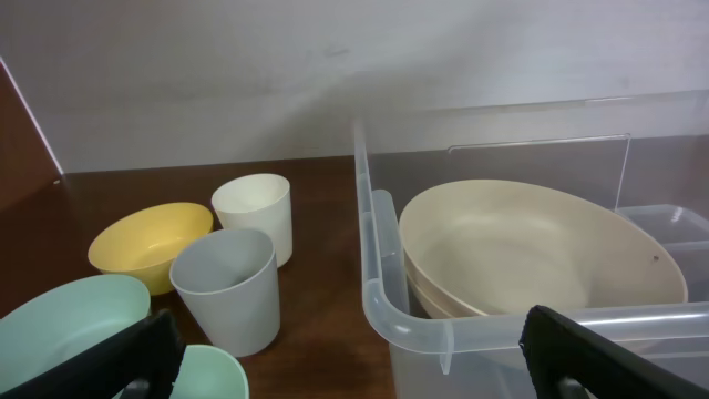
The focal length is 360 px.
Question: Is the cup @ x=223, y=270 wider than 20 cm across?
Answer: no

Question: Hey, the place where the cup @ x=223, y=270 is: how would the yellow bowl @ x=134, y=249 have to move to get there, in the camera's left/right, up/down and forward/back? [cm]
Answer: right: 13.6 cm, then down: 0.4 cm, then back: 9.8 cm

